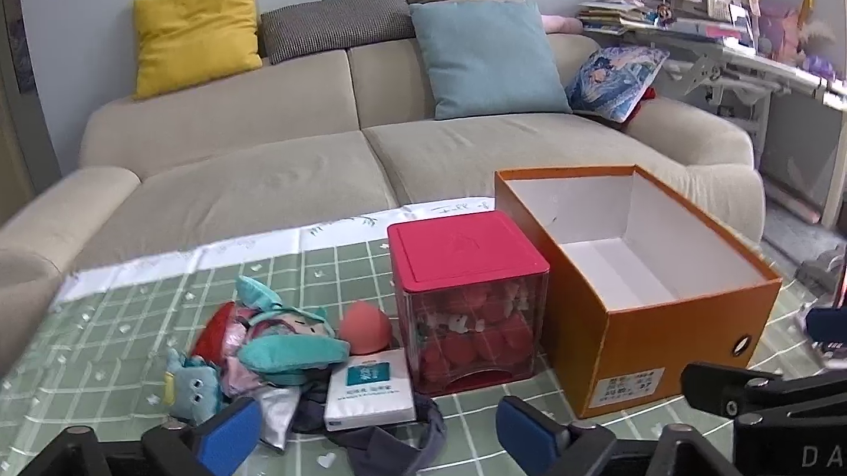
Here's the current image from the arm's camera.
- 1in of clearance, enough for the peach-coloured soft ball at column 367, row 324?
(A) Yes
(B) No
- B
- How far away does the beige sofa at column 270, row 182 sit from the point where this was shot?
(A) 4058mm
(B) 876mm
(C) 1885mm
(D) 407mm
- B
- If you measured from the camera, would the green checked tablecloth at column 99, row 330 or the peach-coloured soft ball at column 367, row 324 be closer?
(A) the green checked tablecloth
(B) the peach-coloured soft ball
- B
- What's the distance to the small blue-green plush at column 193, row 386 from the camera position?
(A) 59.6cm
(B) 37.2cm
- B
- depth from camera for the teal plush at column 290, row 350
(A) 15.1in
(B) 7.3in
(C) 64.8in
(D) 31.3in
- A
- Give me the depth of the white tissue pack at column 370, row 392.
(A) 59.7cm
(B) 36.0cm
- B
